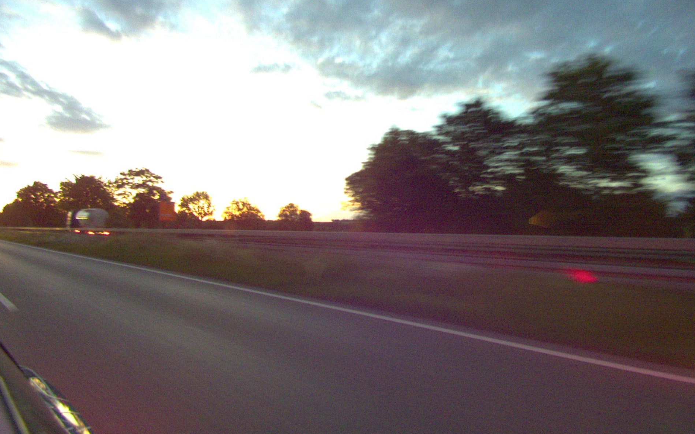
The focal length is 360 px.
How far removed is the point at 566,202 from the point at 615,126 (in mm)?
3886

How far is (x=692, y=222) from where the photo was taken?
1527 cm

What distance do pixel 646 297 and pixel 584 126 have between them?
1382 cm

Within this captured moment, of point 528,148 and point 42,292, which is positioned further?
point 528,148

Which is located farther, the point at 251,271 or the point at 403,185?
the point at 403,185

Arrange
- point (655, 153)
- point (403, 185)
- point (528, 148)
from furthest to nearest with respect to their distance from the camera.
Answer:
point (403, 185), point (528, 148), point (655, 153)

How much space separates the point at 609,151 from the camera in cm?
1589

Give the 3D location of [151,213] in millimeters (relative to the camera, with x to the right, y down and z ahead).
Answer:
(-26839, -510, 49655)

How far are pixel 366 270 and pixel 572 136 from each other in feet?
52.7

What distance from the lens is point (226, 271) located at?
32.1ft

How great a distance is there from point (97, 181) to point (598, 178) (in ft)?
247

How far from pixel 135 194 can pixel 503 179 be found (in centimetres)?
5391

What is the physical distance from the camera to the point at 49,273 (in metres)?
11.0

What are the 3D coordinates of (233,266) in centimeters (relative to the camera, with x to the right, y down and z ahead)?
(-335, 140, 1066)

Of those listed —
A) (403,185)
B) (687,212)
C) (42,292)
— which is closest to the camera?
(42,292)

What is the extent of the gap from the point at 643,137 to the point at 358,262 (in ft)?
47.6

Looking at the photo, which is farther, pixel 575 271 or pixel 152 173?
pixel 152 173

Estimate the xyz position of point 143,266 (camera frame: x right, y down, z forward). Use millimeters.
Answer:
(-7006, 1670, 12470)

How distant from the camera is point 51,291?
26.2 ft

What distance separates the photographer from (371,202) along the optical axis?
82.7 ft

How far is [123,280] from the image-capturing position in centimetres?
942

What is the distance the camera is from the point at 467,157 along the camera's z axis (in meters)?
20.0

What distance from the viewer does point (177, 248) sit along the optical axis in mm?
14520
